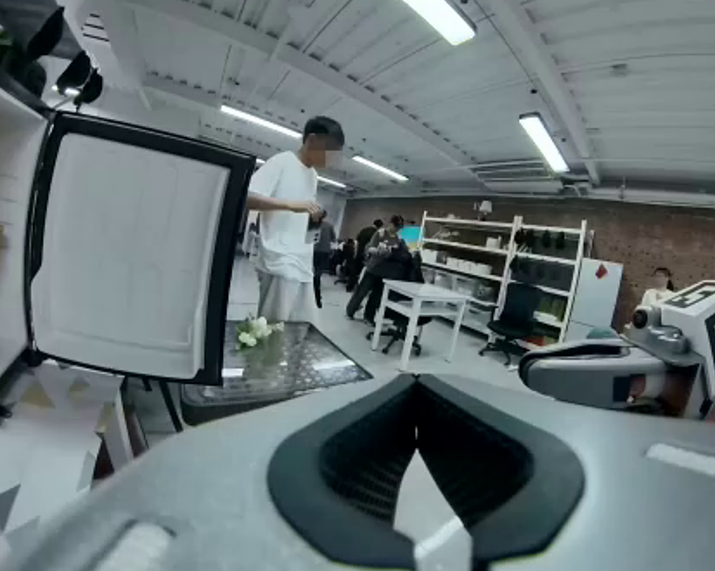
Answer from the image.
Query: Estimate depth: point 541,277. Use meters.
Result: 3.10
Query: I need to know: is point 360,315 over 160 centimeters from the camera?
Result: yes
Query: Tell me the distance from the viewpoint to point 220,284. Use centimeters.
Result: 50
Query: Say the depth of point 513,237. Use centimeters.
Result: 343
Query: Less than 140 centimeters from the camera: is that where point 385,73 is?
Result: no
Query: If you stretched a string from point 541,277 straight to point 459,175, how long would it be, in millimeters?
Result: 2357
